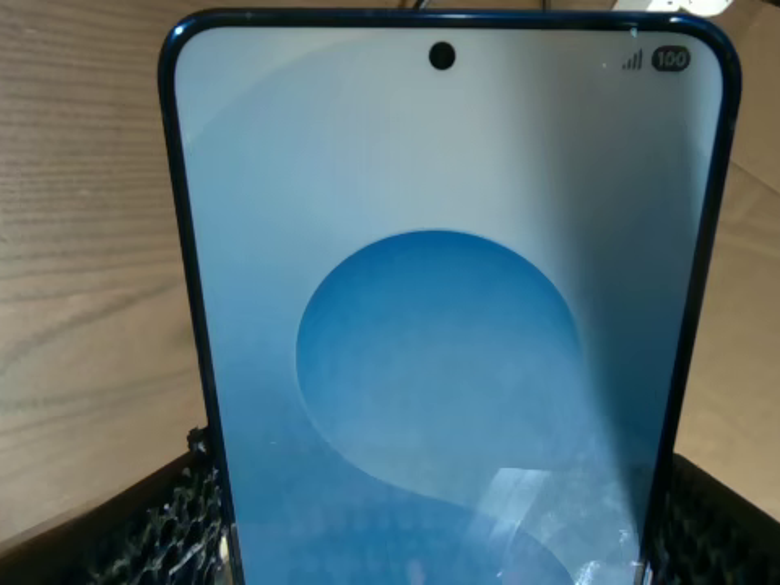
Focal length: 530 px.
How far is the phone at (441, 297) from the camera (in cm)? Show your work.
Real size ≈ 7.0 cm
Edge pixels: (190, 297), (701, 297)
Size in pixels = 701 - 190 = 511 px
Distance = focal length * real size / size in pixels = 530 * 7.0 / 511 = 7.3 cm
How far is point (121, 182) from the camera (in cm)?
19.7
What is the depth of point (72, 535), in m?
0.063
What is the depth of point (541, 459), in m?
0.079
